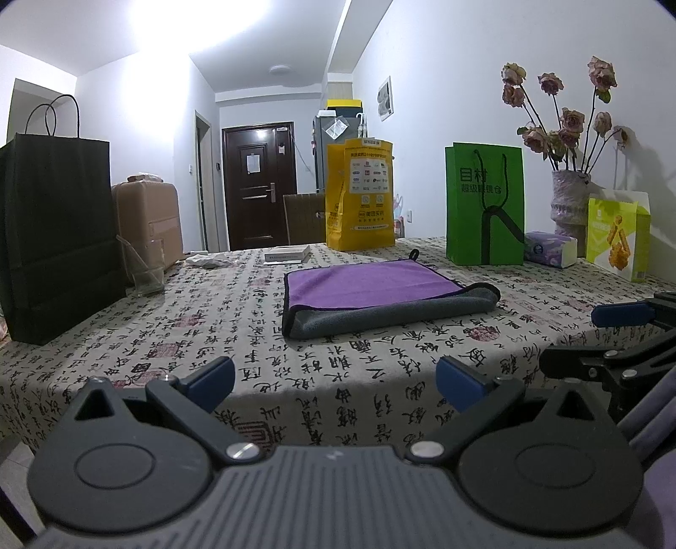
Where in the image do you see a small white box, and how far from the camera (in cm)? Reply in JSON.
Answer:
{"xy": [287, 255], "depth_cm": 77.4}

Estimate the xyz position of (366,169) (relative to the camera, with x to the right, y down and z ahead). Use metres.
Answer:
(0.082, -0.299, 0.808)

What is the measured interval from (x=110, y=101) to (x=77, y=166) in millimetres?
3177

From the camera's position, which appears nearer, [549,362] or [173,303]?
[549,362]

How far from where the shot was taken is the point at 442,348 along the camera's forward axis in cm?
31.9

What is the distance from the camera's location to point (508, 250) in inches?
25.32

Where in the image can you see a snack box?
(617, 234)

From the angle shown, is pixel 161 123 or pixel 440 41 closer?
pixel 440 41

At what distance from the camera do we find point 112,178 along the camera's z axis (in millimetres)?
2484

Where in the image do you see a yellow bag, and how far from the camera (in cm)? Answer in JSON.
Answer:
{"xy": [359, 194], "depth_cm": 82.9}

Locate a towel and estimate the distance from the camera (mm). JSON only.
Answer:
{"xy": [372, 291], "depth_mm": 508}

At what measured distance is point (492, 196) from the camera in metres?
0.618

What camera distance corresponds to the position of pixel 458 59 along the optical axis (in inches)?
49.39

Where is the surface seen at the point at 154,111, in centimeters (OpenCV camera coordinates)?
(-181.6, -169.3, 242.2)

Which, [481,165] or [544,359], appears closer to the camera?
[544,359]

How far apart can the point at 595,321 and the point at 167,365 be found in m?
0.423

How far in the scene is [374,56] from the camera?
2.557 m

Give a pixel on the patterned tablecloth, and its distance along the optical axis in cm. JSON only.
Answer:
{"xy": [295, 363], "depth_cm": 30.9}

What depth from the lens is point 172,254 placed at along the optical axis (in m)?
0.784

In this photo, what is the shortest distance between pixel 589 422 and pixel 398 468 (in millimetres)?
52

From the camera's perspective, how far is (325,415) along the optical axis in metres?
0.267

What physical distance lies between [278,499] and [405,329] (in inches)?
13.42

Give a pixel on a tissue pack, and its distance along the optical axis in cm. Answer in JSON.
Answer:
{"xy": [549, 249], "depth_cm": 61.1}
